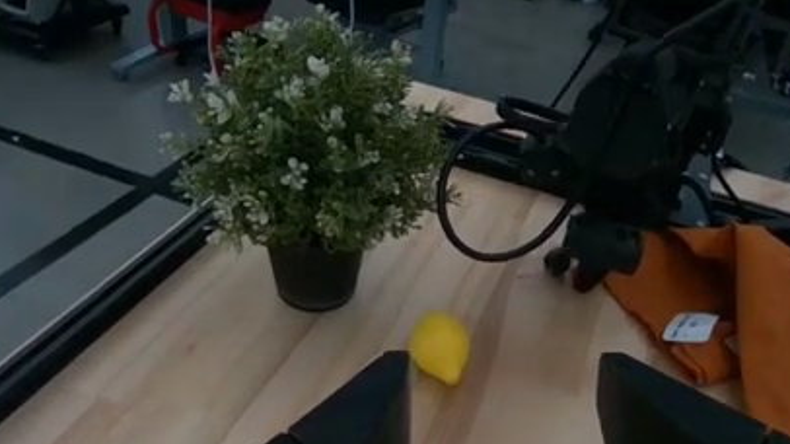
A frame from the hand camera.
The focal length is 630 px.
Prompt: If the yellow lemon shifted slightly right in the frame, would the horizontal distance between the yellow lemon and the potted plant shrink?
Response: no

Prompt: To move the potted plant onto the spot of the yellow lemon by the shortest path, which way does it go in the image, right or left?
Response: right

